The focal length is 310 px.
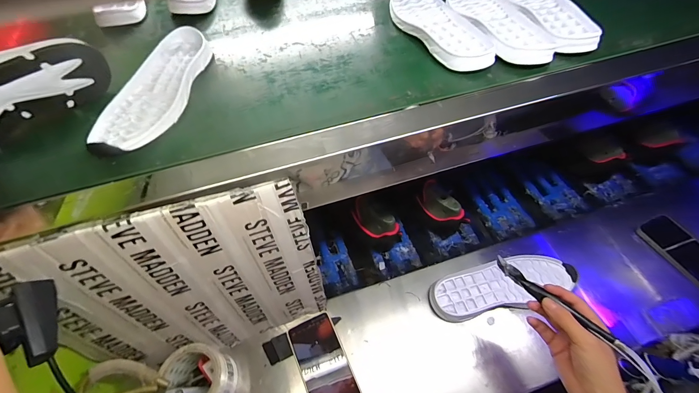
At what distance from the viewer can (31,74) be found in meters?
0.374

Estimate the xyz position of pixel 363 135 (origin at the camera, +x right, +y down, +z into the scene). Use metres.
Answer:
(0.016, -0.071, 0.361)

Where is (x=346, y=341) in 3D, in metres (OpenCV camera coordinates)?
(-0.005, 0.256, 0.553)

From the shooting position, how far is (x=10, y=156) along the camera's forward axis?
1.319 ft

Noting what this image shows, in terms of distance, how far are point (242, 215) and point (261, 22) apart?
0.385 metres

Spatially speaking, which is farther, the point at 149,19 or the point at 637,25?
the point at 637,25

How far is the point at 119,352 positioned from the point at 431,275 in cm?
53.0

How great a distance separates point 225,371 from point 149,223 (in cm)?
28.8

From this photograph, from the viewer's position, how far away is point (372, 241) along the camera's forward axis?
0.684 m

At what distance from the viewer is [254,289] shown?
0.462 meters

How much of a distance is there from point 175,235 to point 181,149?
0.105 metres

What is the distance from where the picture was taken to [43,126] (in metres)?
0.412

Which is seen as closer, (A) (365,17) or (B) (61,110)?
(B) (61,110)

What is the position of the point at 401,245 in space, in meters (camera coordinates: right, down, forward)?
(0.116, 0.110, 0.694)

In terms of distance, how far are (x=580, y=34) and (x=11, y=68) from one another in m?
0.746

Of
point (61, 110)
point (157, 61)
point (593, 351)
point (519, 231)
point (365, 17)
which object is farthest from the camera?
point (519, 231)

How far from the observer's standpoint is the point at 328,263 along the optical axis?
677 mm

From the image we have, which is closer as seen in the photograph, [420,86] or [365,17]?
[420,86]

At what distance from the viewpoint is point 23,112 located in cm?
39.0

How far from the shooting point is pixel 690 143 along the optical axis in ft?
2.646

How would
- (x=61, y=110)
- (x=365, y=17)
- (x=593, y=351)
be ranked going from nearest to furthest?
(x=593, y=351)
(x=61, y=110)
(x=365, y=17)

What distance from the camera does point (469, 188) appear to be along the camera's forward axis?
786 mm

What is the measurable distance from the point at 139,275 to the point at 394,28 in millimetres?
511
